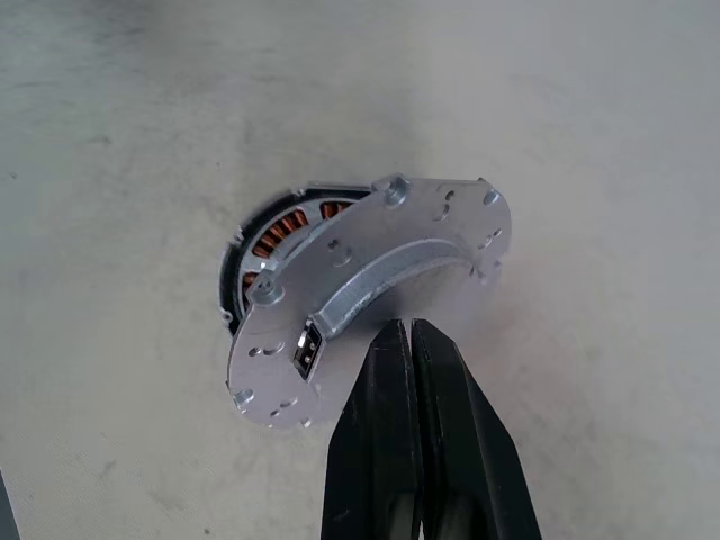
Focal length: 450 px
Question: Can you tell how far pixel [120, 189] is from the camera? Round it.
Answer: Approx. 0.23 meters

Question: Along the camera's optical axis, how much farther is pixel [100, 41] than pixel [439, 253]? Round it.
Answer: Approx. 0.16 meters

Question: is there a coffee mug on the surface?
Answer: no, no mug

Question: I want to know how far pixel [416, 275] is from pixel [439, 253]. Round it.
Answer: Approx. 0.01 meters

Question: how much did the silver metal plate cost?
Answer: can't tell from the photo

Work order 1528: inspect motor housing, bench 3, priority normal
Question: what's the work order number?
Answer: 1528

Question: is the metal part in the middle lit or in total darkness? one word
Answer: lit

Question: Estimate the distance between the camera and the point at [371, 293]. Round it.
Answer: Approx. 0.10 meters

